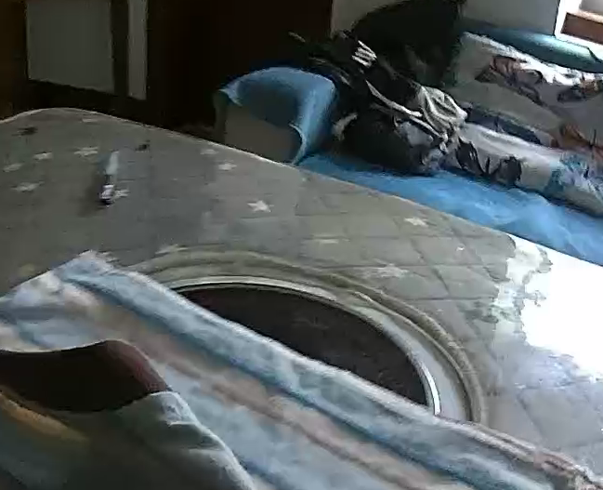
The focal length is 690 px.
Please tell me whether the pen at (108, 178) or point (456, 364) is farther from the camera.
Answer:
The pen at (108, 178)
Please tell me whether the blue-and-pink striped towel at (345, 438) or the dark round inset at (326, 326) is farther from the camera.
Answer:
The dark round inset
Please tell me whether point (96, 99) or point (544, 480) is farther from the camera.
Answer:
Point (96, 99)
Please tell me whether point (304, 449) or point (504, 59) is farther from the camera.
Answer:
Point (504, 59)
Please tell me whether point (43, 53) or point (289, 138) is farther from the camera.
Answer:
Point (43, 53)
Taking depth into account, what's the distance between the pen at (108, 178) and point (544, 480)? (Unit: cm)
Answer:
51.5 centimeters
